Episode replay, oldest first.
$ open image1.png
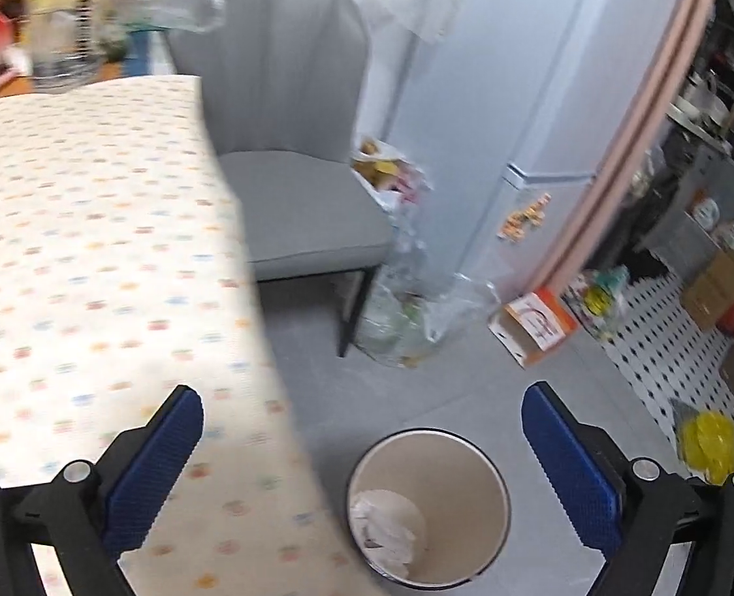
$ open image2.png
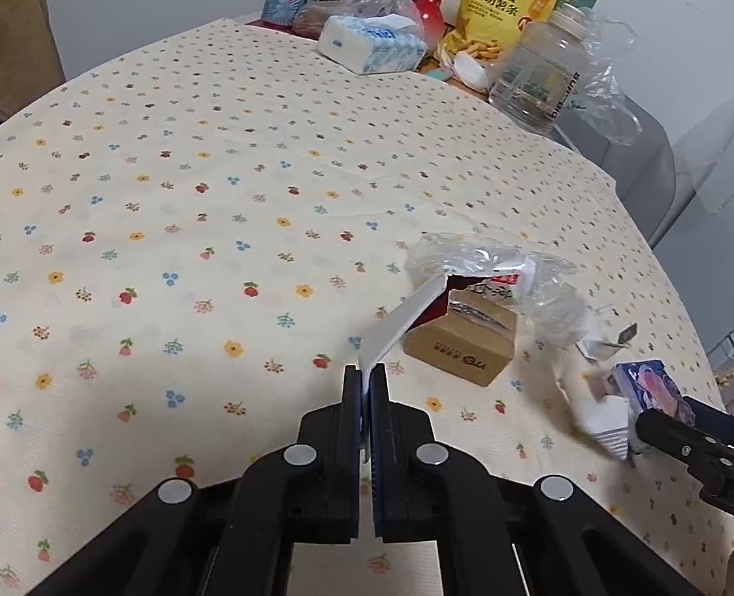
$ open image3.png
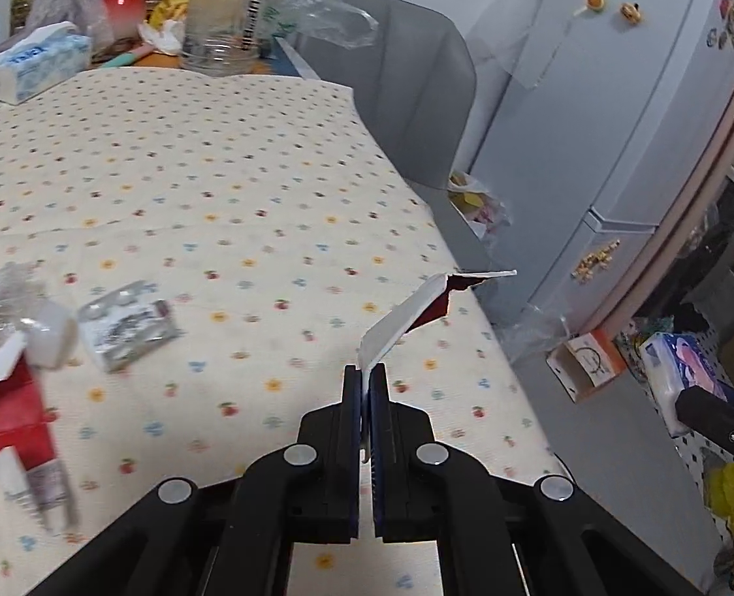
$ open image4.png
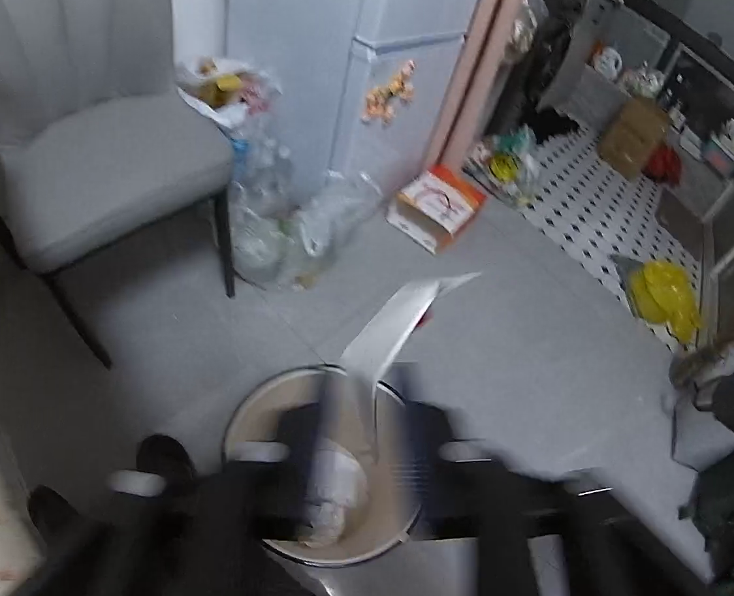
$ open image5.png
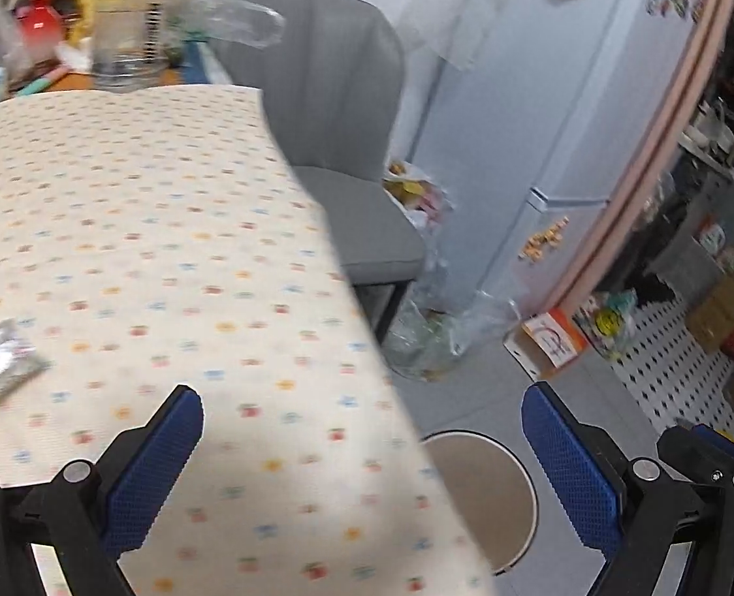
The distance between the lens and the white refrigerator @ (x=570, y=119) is 80.8 cm.
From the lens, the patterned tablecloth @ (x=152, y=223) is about 26.7 cm away.
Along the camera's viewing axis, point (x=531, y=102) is 88.4 cm out.
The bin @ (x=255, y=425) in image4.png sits 46.0 cm from the camera.
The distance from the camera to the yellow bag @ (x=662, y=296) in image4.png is 127.9 cm.
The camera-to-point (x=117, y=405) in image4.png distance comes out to 75.6 cm.
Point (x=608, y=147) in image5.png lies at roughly 89.7 cm from the camera.
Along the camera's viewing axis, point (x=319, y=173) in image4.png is 103.0 cm out.
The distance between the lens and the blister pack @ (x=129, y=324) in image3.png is 15.6 cm.
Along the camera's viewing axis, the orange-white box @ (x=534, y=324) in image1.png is 126.1 cm out.
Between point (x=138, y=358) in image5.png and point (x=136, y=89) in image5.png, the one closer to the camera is point (x=138, y=358) in image5.png.
